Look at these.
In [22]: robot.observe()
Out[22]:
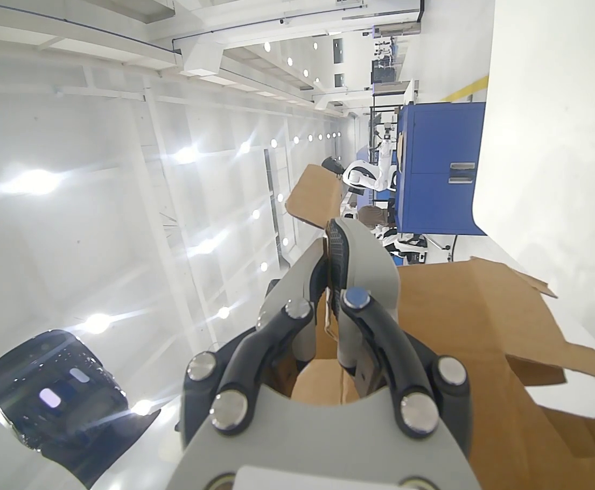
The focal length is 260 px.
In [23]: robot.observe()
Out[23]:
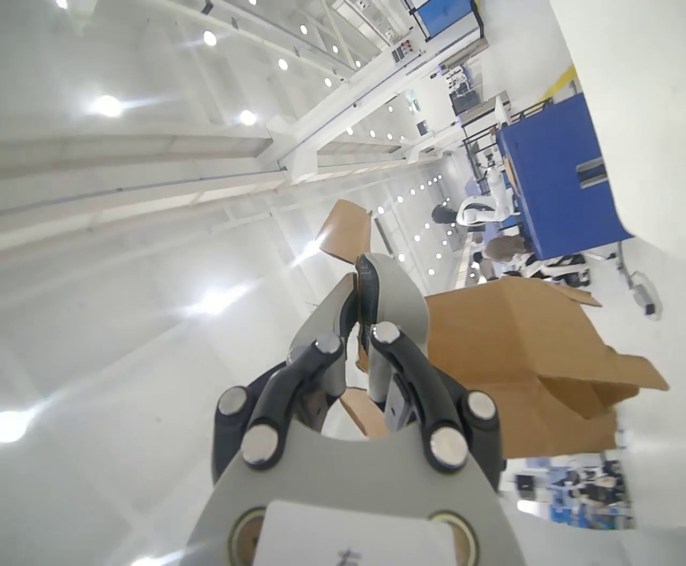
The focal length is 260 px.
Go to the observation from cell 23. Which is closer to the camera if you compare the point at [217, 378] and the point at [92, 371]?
the point at [92, 371]
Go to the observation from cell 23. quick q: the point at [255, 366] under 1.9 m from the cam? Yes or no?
No
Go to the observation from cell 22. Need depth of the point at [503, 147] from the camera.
The point at [503, 147] sits about 0.46 m away.
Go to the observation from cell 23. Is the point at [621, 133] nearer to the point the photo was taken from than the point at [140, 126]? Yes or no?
Yes
